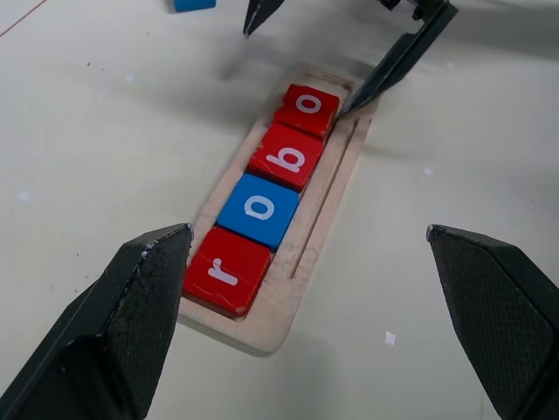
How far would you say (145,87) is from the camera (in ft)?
0.65

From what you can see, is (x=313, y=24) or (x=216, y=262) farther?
(x=313, y=24)

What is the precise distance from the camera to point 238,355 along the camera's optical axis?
0.14 meters

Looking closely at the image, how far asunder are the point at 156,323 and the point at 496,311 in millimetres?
73

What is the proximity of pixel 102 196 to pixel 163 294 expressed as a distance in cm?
10.7

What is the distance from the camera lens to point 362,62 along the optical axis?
0.22 m

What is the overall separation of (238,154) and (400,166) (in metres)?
0.09

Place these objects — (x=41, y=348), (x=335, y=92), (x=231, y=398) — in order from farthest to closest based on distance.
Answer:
1. (x=335, y=92)
2. (x=231, y=398)
3. (x=41, y=348)

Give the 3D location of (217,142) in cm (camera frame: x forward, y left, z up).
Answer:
(18.6, 3.3, 3.7)

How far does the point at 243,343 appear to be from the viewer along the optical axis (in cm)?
14.1

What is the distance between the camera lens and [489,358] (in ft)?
0.24

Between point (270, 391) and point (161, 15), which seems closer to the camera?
point (270, 391)

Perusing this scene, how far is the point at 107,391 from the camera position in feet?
0.20

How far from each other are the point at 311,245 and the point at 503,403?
0.326ft

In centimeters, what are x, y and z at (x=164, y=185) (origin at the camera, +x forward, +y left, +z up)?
(17.2, 5.7, 1.3)

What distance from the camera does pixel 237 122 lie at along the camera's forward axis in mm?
194

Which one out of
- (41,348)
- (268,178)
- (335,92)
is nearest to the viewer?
(41,348)

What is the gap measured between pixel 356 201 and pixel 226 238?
0.225 ft

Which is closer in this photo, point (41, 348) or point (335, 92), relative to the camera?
point (41, 348)

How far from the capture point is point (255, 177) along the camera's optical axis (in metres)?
0.17

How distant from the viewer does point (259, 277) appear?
0.15 metres

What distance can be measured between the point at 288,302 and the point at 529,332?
0.320ft

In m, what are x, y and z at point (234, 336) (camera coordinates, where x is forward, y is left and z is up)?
(0.141, 0.018, -0.051)
